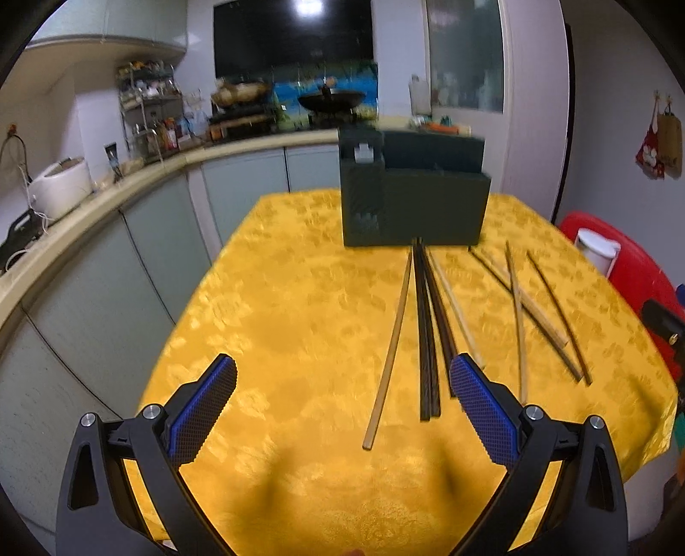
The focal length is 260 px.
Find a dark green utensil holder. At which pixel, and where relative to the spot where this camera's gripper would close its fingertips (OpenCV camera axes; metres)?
(410, 200), offset (0.091, -0.145, 0.198)

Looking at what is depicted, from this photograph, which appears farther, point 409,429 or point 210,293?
point 210,293

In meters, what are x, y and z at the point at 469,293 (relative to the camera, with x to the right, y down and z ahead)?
(0.152, 0.010, 0.289)

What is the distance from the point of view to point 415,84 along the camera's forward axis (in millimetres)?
1105

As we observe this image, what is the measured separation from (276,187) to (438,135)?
82.9 cm

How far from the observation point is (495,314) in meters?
0.257

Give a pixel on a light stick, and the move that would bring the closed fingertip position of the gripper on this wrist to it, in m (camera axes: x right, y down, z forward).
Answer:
[392, 347], offset (0.047, 0.023, 0.106)

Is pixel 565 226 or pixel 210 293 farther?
pixel 565 226

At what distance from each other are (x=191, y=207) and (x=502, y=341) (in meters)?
1.196

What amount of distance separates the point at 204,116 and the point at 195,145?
0.282 meters

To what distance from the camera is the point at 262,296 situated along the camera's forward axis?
303 millimetres

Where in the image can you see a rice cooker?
(59, 188)

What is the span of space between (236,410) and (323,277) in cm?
19.1

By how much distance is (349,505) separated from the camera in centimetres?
12.7

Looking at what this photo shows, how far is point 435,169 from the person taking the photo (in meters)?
0.337

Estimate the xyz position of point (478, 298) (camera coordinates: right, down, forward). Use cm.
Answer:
(16.1, 1.6, 28.1)

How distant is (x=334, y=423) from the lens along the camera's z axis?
17.9cm

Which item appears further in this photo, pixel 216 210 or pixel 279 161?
pixel 216 210

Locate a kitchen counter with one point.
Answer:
(107, 205)

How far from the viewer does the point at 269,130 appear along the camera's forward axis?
97.4 centimetres

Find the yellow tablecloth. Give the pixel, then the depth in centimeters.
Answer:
(278,299), 29.7 centimeters

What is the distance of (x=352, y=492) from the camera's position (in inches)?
5.31
